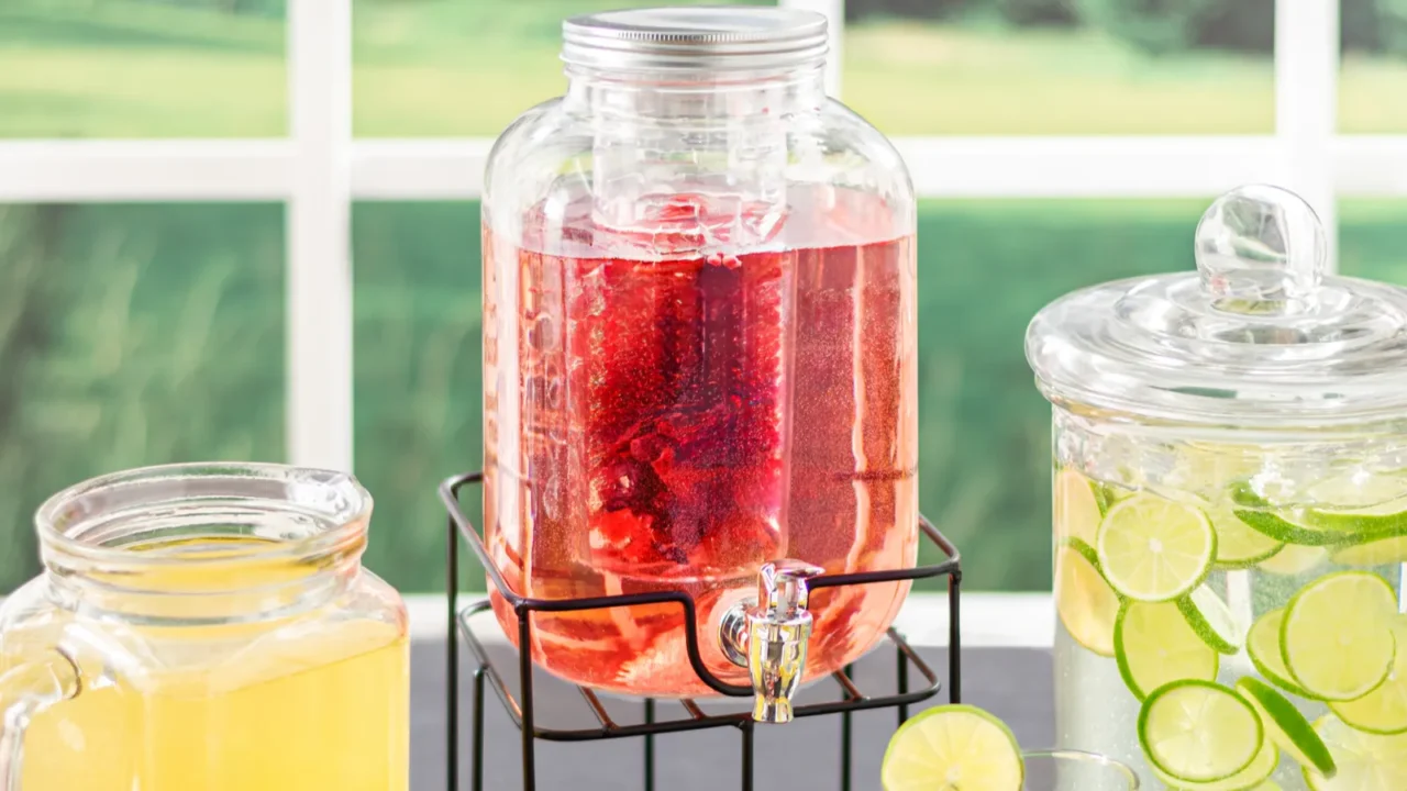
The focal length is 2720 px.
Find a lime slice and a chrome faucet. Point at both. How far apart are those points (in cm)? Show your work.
Lime slice: at (1199, 731), depth ~ 106.5 cm
Chrome faucet: at (772, 636), depth ~ 101.9 cm
Offset across the image ~ 17.4 cm
Depth offset = 106.5 - 101.9 = 4.6 cm
Total distance = sqrt(offset across the image**2 + depth offset**2) = sqrt(17.4**2 + 4.6**2) = 18.0 cm
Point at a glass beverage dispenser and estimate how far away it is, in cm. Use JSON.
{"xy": [697, 351], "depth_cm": 103.4}
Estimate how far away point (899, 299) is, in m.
1.096
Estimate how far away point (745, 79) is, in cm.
104.6
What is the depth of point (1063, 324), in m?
1.102
